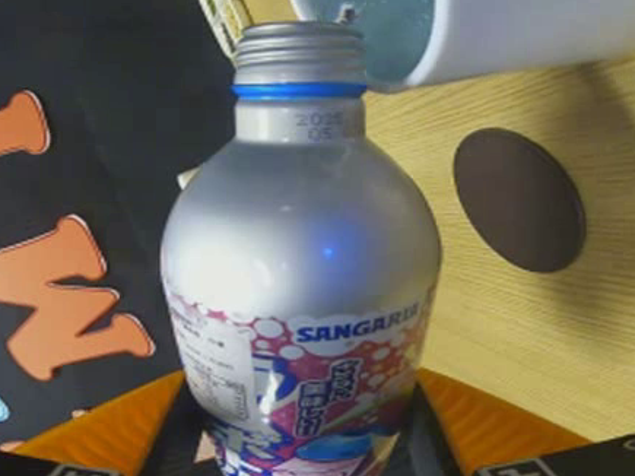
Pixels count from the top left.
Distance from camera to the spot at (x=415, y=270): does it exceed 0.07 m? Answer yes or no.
Yes.

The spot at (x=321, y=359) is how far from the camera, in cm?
Around 9.4 cm.

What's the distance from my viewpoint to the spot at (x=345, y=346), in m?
Around 0.093 m.

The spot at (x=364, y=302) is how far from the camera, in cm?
Around 9.0 cm.

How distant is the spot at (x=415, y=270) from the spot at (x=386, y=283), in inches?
Around 0.3 in.

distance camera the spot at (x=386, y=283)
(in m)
Around 0.091 m.

